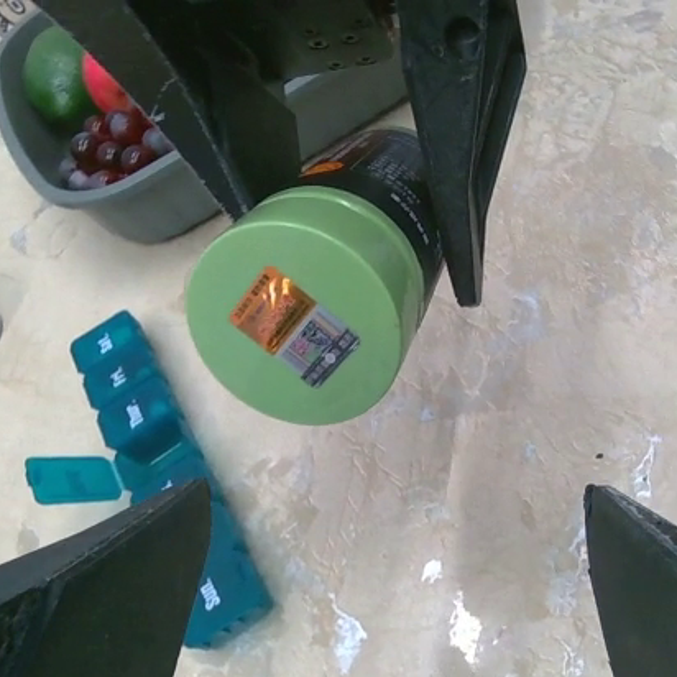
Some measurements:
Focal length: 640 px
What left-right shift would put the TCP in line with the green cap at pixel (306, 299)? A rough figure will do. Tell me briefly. Close to 0.02 m to the left.
